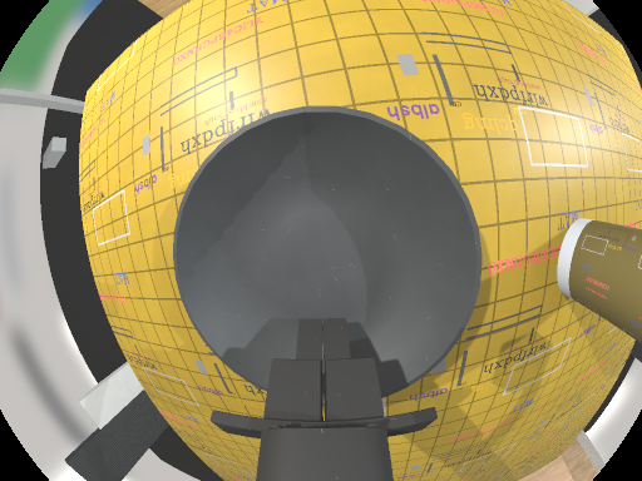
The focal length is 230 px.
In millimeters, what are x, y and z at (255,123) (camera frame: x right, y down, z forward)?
(-30, -54, 92)

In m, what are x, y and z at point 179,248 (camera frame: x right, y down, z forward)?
(-0.081, 0.005, 0.112)

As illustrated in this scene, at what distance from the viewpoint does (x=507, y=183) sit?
0.107 m

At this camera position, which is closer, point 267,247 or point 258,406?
point 267,247

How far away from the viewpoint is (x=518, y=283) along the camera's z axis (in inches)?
4.57

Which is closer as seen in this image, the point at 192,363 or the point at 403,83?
the point at 403,83

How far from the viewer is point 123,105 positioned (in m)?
0.139

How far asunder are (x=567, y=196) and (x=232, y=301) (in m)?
0.262

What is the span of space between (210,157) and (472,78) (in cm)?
16.8

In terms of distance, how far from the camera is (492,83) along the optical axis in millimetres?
95

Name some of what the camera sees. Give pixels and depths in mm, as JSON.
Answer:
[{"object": "bowl", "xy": [327, 244], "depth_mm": 128}]

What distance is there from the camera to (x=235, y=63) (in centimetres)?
11.9

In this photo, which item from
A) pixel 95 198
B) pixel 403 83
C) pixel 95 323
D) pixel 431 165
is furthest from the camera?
pixel 95 323

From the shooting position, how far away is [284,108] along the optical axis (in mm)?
121

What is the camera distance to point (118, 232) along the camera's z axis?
16.3 centimetres

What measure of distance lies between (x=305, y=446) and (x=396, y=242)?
107 mm

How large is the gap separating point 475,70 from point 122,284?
368mm

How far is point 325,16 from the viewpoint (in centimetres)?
10.3
